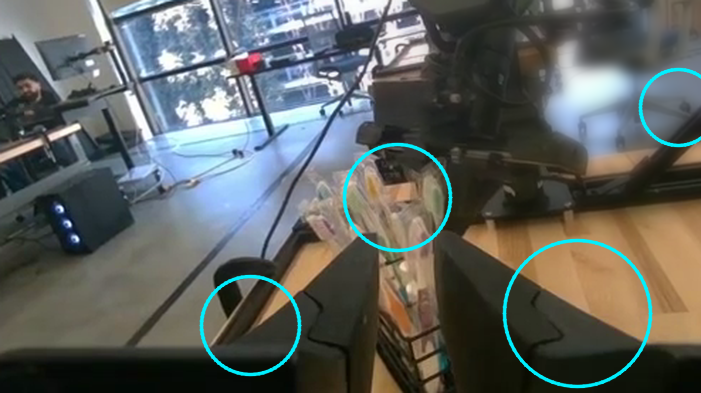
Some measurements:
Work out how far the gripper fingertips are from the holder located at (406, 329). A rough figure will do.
11 inches.

